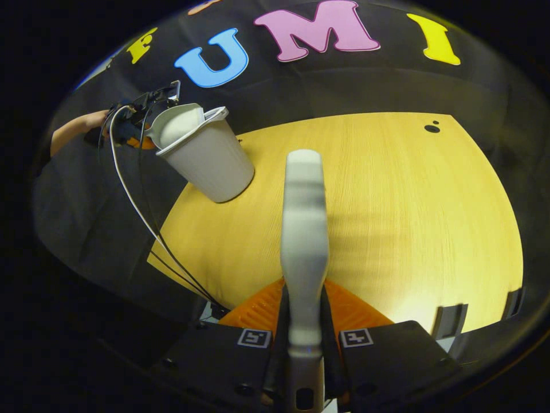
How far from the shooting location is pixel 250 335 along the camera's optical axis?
67 millimetres

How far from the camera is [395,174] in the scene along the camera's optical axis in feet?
1.159

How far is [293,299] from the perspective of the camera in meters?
0.100

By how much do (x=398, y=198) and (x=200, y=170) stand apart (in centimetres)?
45.7

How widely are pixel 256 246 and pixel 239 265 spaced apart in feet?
0.205

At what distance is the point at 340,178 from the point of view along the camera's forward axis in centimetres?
41.6

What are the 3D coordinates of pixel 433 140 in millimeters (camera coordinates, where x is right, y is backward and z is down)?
(454, -359, -228)

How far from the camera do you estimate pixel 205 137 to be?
37.3 cm

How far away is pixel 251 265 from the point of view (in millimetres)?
371

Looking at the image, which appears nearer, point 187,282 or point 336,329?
point 336,329

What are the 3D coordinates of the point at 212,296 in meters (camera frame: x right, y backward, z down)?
(-0.151, -0.360, 0.230)

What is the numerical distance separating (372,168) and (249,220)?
337 millimetres

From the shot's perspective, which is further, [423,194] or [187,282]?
[187,282]

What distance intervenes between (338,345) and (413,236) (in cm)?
29.5

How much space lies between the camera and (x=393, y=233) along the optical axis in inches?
11.01

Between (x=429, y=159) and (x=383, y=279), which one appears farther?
(x=429, y=159)

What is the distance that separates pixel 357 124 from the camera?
54.3 centimetres

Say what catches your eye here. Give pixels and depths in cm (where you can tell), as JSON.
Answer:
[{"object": "wooden table", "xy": [401, 218], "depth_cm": 29.0}, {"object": "bin", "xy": [212, 163], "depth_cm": 42.4}, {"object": "broom", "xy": [303, 229]}, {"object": "dustpan", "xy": [177, 123]}]
